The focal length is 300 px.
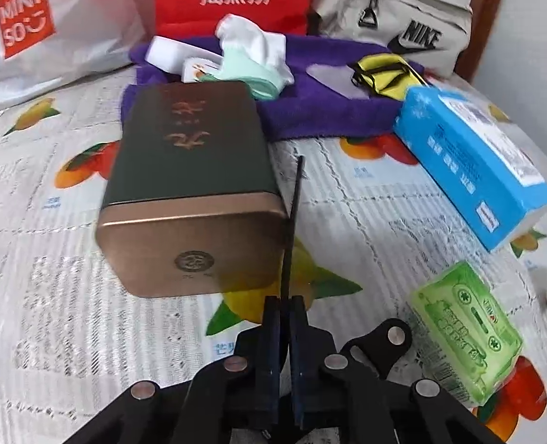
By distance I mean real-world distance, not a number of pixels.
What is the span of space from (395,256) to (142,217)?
15.1cm

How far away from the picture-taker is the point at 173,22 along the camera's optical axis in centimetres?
33.3

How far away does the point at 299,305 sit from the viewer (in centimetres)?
11.1

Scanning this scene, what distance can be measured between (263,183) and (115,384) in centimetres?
11.7

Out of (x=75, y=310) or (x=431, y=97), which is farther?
(x=431, y=97)

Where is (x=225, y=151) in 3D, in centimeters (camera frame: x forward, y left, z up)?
(12.9, 2.2, 3.2)

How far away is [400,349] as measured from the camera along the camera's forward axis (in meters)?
0.133

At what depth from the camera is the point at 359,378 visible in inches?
2.76

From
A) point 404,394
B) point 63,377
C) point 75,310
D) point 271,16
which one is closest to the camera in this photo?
point 404,394

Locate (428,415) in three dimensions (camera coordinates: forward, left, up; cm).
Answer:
(5.4, -3.8, -4.7)

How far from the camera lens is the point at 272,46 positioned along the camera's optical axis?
0.267 m

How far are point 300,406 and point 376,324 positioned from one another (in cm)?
9.7

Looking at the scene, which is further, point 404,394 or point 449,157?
point 449,157

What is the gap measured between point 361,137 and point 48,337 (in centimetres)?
28.4

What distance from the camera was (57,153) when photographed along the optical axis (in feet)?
0.692

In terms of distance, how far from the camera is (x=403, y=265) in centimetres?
17.4

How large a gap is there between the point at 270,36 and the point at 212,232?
25.4cm

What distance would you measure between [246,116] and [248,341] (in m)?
0.113

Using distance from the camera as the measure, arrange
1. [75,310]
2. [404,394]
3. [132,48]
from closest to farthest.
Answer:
[404,394]
[75,310]
[132,48]

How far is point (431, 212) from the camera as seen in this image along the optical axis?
0.688 ft

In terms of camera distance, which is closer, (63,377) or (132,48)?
(63,377)

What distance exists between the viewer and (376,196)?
0.214 meters

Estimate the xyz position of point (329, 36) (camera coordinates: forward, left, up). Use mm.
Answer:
(419, -92, 313)
